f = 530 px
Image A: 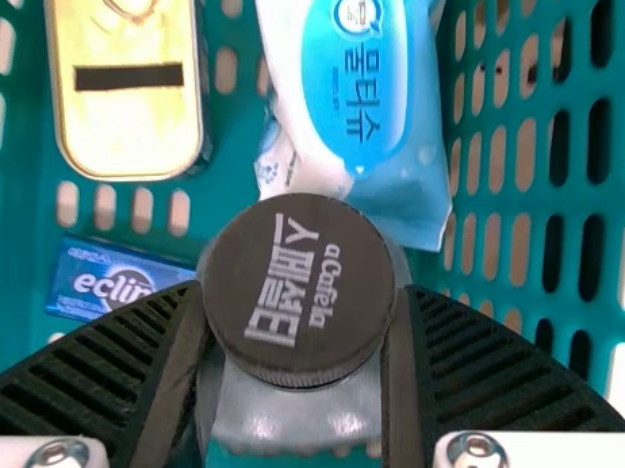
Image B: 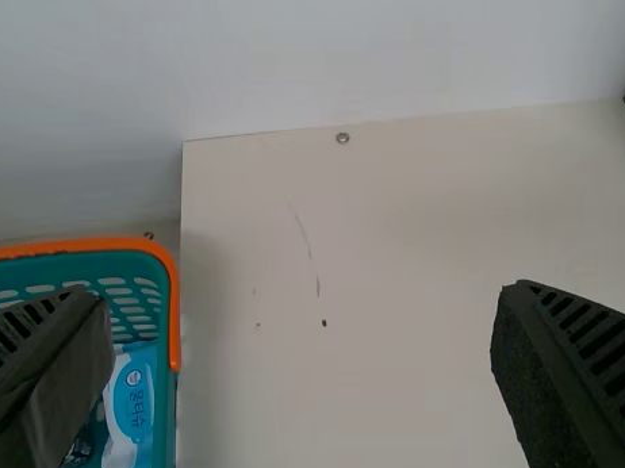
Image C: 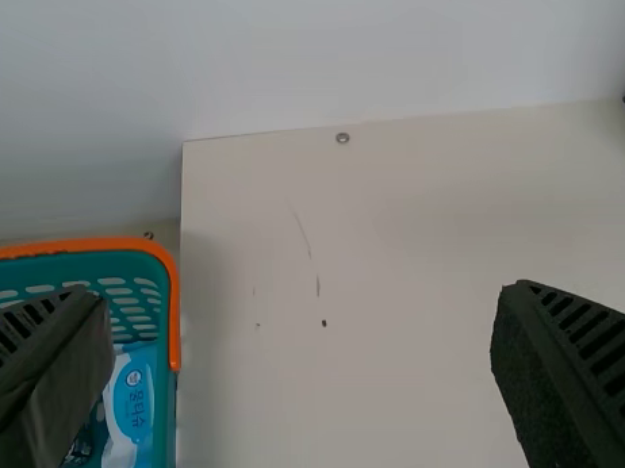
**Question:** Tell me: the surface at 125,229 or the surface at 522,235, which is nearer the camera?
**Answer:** the surface at 522,235

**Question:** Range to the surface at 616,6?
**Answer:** about 474 millimeters

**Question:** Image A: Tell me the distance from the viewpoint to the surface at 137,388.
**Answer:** about 89 millimeters

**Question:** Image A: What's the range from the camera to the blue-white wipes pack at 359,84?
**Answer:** about 213 millimeters

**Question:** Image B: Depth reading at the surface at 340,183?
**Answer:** about 537 millimeters

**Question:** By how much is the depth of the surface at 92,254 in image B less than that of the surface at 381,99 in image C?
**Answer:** 79 millimeters

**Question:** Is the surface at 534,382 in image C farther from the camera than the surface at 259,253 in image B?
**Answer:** nope

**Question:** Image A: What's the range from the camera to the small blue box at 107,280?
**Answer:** about 243 millimeters

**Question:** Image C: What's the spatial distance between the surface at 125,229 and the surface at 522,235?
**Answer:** about 480 millimeters

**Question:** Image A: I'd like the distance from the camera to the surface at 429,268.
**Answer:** about 254 millimeters

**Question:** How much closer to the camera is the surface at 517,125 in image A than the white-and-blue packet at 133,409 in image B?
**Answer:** 331 millimeters

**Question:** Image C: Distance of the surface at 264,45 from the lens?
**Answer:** about 478 millimeters

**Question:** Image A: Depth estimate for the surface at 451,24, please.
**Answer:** about 241 millimeters

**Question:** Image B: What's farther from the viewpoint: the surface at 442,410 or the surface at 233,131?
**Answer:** the surface at 233,131

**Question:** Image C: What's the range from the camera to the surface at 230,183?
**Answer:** about 545 millimeters

